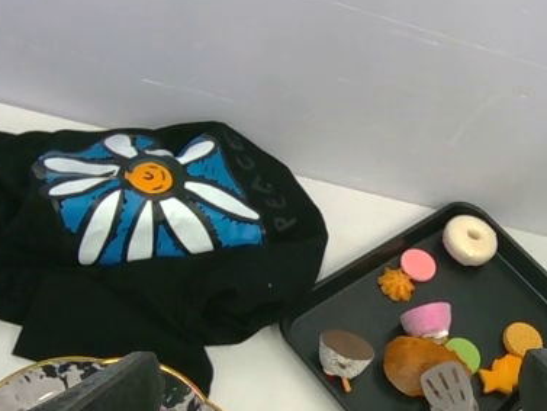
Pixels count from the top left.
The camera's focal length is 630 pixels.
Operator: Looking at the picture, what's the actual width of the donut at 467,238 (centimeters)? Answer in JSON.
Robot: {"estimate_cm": 6.7}
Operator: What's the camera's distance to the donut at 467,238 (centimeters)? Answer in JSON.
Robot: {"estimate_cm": 76.5}
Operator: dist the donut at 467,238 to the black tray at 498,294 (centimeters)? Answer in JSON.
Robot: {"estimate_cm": 7.9}
